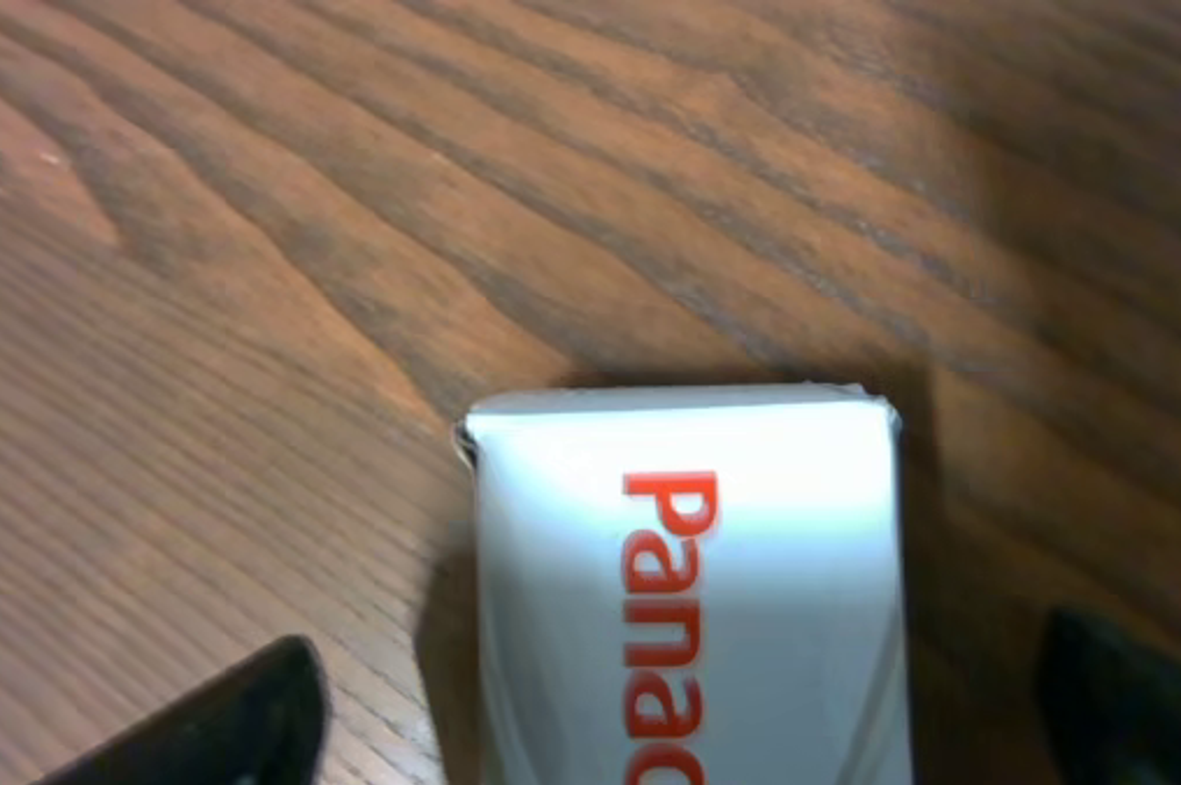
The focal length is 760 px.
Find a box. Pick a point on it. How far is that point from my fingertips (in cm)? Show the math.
Where the fingertips would meet: at (663, 691), depth ≈ 9.5 cm
Box: at (696, 677), depth ≈ 8.0 cm
Ahead = object depth - fingertip depth = 8.0 - 9.5 = -1.5 cm
Right of the fingertips ≈ 0.4 cm
Down from the fingertips ≈ -0.7 cm
Distance = sqrt(ahead^2 + right^2 + down^2) = sqrt((-1.5)^2 + 0.4^2 + (-0.7)^2) = 1.7 cm
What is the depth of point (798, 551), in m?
0.082
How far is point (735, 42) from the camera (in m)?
0.117
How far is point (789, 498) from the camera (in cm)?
8.4
